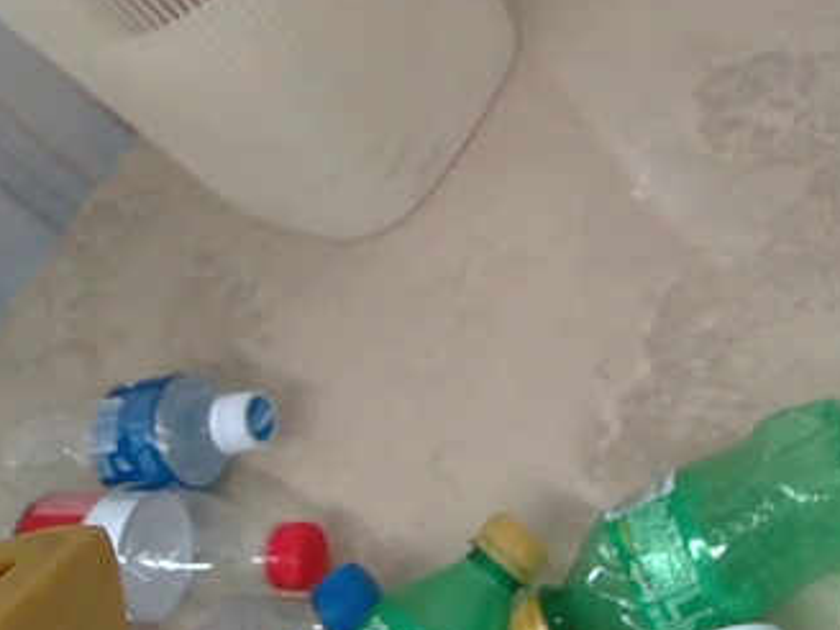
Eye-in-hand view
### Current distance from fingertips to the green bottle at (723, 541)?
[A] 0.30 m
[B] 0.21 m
A

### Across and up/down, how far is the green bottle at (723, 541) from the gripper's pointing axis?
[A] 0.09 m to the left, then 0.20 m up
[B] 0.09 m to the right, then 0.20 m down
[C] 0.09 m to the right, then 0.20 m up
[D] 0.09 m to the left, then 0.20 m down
B

